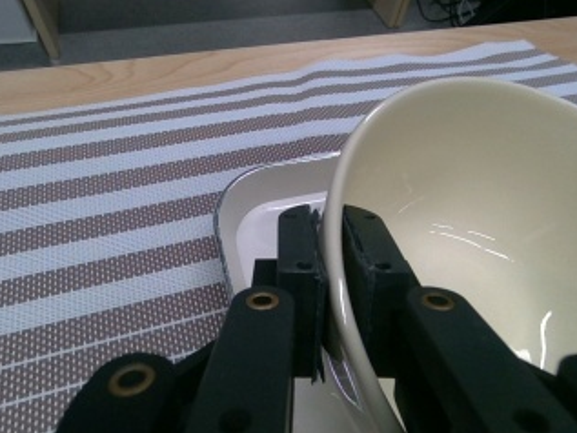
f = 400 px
<question>How far does the camera sit from pixel column 172, row 95 in millimetres? Just the number.</question>
<answer>245</answer>
<question>Which sits closer to the camera, pixel column 315, row 228 or pixel column 26, row 410, in this frame?</question>
<answer>pixel column 315, row 228</answer>
<question>What distance separates pixel column 428, row 119 from the camera in millimetres? Just the number.</question>
<answer>122</answer>
<question>i need the depth for pixel column 395, row 82
(Unit: millimetres) Just the number.</question>
<answer>253</answer>
<question>How long would a straight line from pixel column 315, row 228 to pixel column 26, row 410 be in millimetres? Just the number.</question>
<answer>118</answer>
<question>Of the two, pixel column 574, row 211 and pixel column 334, row 322, which one is farther back?</question>
<answer>pixel column 574, row 211</answer>
